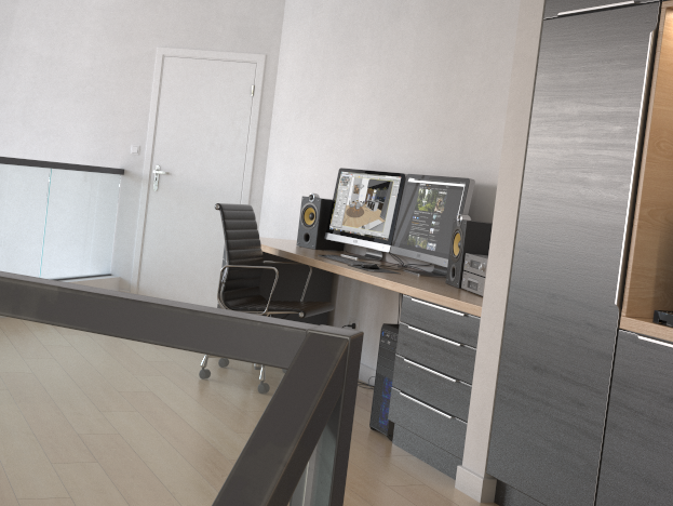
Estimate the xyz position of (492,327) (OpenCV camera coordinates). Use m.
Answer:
(0.62, 0.29, 3.85)

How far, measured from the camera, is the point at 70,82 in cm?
808

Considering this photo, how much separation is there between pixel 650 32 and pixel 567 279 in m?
0.90

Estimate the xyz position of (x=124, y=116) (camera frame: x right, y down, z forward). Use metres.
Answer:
(-1.77, -1.14, 7.93)

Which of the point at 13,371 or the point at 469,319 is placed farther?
the point at 469,319

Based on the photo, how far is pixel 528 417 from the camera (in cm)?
362

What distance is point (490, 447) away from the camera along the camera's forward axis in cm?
381

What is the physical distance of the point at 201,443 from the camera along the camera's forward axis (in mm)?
1170

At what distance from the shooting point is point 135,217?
792 cm

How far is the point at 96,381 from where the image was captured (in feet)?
3.98

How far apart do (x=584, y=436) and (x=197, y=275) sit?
4861 mm

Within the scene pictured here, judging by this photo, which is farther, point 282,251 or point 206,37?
point 206,37

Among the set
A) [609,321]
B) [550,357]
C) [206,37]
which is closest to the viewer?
[609,321]

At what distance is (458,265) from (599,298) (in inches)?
52.9

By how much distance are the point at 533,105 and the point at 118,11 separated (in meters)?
5.14

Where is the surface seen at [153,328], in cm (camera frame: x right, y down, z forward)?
(-22, 9, 116)

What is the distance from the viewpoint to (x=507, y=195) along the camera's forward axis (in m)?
3.82

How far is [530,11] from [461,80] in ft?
4.78

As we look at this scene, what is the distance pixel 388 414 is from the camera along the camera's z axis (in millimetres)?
4571

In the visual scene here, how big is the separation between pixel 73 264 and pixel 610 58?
5.15 metres

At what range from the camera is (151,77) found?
7838 millimetres

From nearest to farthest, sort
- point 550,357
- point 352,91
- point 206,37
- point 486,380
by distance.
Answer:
1. point 550,357
2. point 486,380
3. point 352,91
4. point 206,37

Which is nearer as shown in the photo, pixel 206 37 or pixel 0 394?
pixel 0 394
